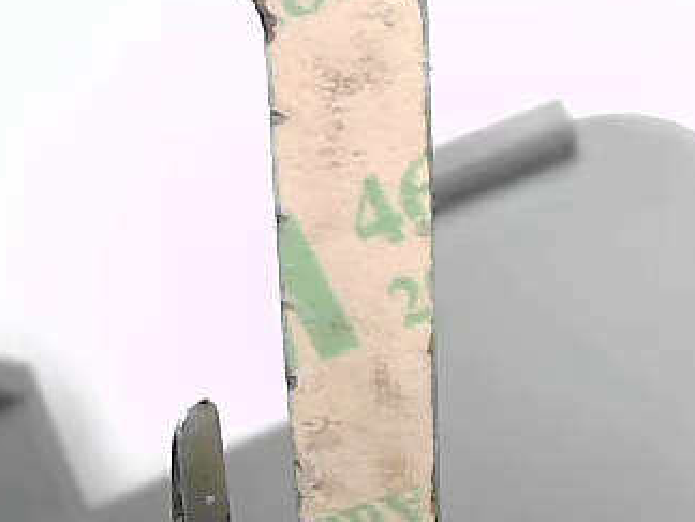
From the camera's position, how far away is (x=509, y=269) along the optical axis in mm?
297

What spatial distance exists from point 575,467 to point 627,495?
12mm

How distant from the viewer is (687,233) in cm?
29.1

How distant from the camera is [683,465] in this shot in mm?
286

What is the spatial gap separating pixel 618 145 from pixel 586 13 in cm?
7.3

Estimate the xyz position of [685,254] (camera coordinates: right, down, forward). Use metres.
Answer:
(0.067, -0.001, 0.290)

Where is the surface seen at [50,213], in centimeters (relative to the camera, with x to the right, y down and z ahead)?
(-7.7, -1.2, 37.3)

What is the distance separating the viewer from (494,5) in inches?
14.33

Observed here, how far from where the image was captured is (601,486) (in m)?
0.290

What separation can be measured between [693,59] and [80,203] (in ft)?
0.517

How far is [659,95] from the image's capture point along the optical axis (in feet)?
1.159

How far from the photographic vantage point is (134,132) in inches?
14.67

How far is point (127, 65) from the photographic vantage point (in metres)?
0.376

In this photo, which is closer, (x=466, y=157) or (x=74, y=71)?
(x=466, y=157)

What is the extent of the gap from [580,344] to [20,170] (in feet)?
0.532

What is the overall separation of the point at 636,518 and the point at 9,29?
211mm

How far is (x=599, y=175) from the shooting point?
0.296 m

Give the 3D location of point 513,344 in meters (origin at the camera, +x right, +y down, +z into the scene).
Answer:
(0.033, 0.017, 0.295)

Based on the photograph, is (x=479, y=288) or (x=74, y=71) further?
(x=74, y=71)
